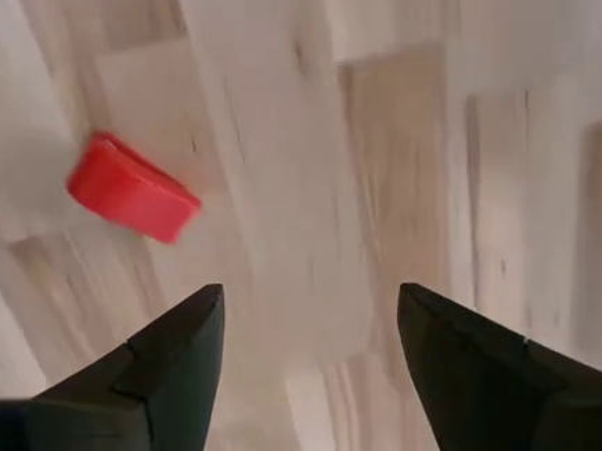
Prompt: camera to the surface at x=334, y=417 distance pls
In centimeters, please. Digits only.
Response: 20.3

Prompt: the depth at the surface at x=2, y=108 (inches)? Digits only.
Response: 5.1

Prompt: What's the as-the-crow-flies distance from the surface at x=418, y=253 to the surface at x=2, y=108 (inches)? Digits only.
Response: 6.0

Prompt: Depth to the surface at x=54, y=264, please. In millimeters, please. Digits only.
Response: 150

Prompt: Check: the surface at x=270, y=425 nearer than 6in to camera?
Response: no

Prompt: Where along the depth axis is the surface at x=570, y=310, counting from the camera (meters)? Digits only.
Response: 0.208

